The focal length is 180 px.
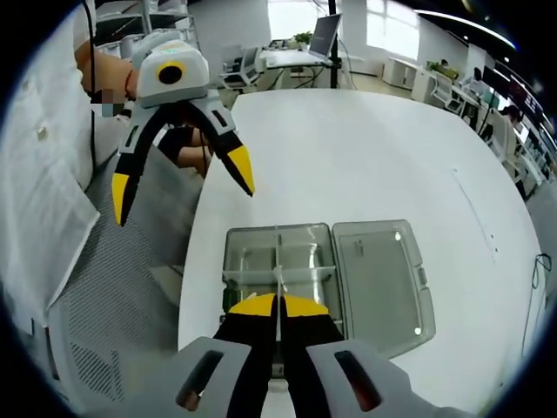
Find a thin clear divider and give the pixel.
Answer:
(278, 249)

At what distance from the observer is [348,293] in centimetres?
17.0

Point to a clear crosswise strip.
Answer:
(253, 275)

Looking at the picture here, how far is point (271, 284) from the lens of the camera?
0.210 m

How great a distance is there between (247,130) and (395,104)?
1.887 ft

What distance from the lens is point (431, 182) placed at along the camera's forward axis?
28.5 cm

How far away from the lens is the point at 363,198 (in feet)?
0.907

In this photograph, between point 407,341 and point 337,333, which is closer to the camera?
point 337,333

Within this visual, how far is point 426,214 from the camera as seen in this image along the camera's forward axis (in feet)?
0.804

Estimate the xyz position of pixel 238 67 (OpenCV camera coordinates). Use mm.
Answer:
(-538, -1938, 1847)

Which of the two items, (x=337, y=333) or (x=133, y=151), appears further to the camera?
(x=133, y=151)

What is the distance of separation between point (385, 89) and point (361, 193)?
4004 mm

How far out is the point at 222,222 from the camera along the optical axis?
0.894 feet

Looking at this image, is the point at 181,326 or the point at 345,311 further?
the point at 181,326

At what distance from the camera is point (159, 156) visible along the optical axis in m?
0.244

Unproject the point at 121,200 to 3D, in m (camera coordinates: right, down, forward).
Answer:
(-0.140, -0.011, 0.119)

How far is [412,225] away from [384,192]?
0.076 metres

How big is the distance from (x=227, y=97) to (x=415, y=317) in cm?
343.0

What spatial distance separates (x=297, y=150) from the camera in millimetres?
358
